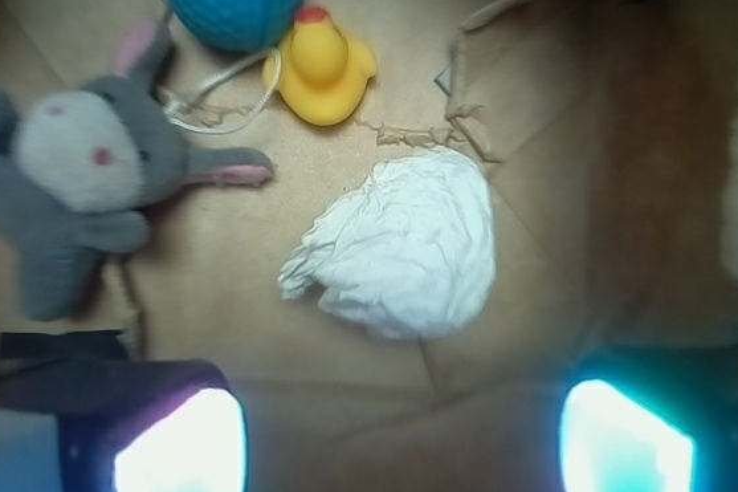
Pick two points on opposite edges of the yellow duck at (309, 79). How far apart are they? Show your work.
True size ≈ 2.8 cm
Opposite edges: (288, 105), (347, 35)
Size in pixels = √((347 − 288)² + (105 − 35)²) = 92 px
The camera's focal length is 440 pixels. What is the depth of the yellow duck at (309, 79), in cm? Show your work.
Distance = focal length × true size ÷ size in pixels = 440 × 2.8 ÷ 92 = 13.4 cm
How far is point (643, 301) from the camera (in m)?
0.150
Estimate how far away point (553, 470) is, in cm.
15.7
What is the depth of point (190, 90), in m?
0.142
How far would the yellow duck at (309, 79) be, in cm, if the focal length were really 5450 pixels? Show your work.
Distance = focal length × true size ÷ size in pixels = 5450 × 2.8 ÷ 92 = 165.9 cm
